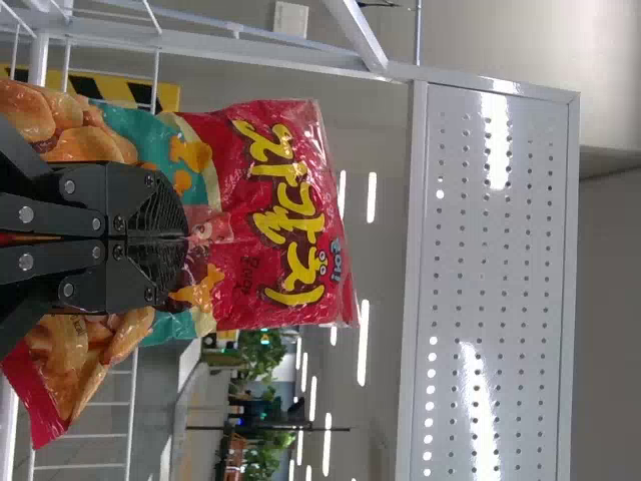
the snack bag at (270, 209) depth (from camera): 0.226 meters.
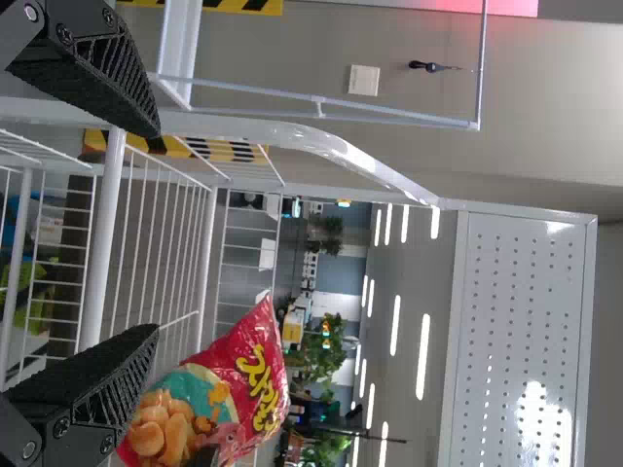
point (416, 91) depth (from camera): 1.557 meters.
